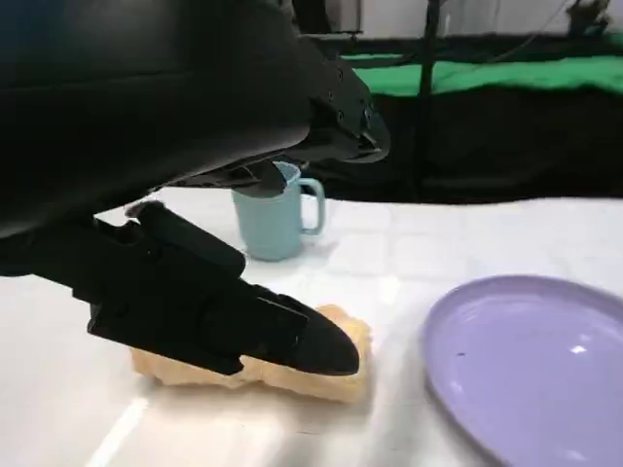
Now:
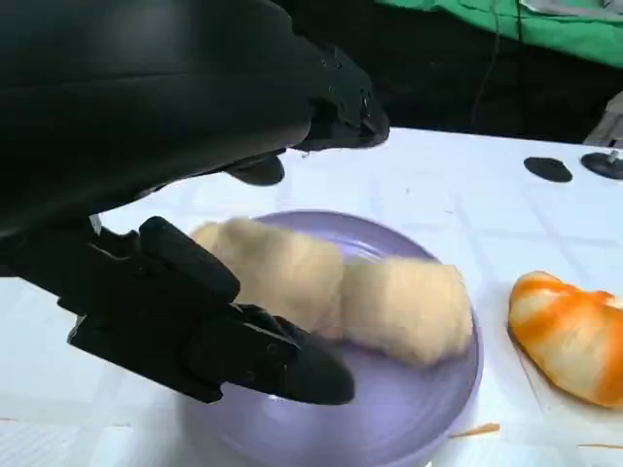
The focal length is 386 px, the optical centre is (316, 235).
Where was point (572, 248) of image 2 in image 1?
out of view
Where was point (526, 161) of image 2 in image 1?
out of view
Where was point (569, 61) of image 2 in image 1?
out of view
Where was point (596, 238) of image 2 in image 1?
out of view
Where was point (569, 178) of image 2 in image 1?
out of view
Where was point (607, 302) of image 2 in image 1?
out of view
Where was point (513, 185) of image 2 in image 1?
out of view
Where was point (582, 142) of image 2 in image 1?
out of view
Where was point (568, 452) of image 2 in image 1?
out of view
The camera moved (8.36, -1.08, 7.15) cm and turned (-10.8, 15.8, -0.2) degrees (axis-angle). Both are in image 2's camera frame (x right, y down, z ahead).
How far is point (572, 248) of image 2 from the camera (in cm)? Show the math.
Same point in image 1: out of view, so can't triangulate
Estimated depth ≈ 35.2 cm
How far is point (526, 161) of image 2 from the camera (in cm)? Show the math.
Same point in image 1: out of view, so can't triangulate
Estimated depth ≈ 47.8 cm
